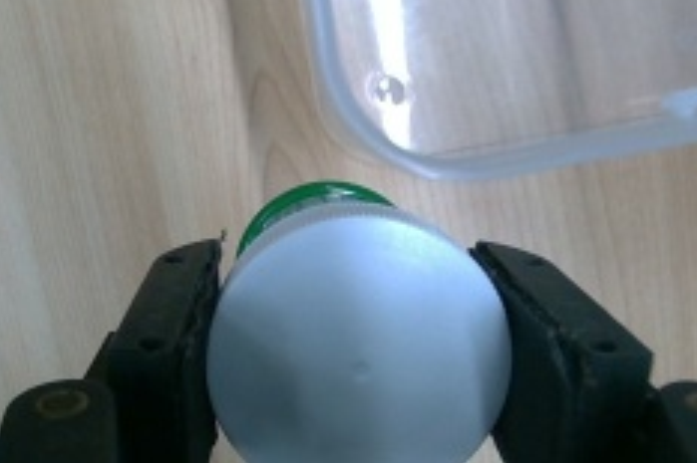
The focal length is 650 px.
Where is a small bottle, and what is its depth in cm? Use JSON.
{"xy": [360, 359], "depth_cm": 8.4}
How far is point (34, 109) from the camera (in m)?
0.25
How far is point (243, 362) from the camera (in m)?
0.08
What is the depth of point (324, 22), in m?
0.24
